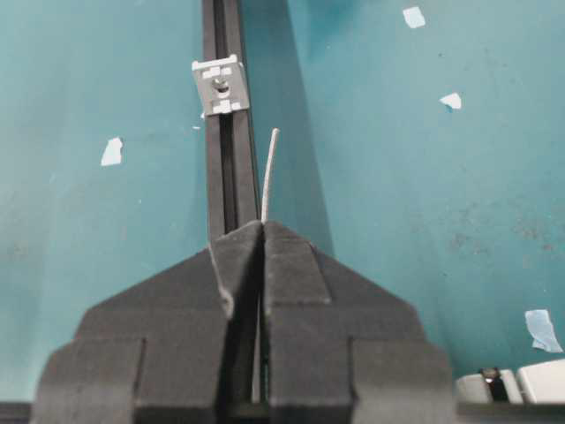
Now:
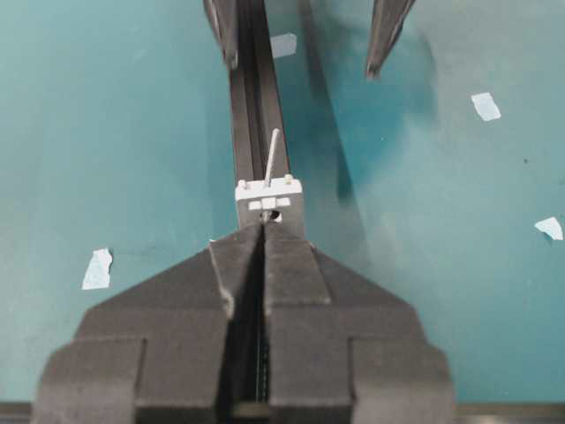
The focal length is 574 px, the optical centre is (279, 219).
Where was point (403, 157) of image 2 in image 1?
[343, 59]
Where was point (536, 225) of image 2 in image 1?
[441, 100]
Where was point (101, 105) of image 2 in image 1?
[110, 38]
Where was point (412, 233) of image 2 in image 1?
[346, 111]
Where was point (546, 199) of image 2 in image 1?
[452, 81]
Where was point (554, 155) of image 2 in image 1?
[464, 49]
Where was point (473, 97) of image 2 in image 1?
[404, 11]
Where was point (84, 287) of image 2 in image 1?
[100, 163]
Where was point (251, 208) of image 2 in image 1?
[204, 74]
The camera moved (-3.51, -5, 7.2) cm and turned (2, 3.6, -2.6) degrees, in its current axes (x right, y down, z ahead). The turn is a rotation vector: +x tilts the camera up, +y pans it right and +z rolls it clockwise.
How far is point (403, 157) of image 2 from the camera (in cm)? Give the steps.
Match in image 1: (343, 59)
Lens distortion: small
With the camera's turn undone = (343, 59) rotated by (-2, -3.6, 2.6) degrees = (313, 83)
Shift in x = 313 - 403 = -90 px
Pixels from centre = 313 - 279 = 34 px
Depth = (focal length * move right - pixels from centre * move ahead) / shift = (574 * (-3.51) - 34 * 7.2) / (-90) = (-2014.74 - 244.8) / (-90) = -2259.54 / (-90) = 25.1 cm
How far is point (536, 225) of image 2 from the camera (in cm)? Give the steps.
Match in image 1: (441, 100)
Lens distortion: small
With the camera's turn undone = (441, 100) rotated by (-2, -3.6, 2.6) degrees = (406, 129)
Shift in x = 406 - 536 = -130 px
Pixels from centre = 406 - 279 = 127 px
Depth = (focal length * move right - pixels from centre * move ahead) / shift = (574 * (-3.51) - 127 * 7.2) / (-130) = (-2014.74 - 914.4) / (-130) = -2929.14 / (-130) = 22.5 cm
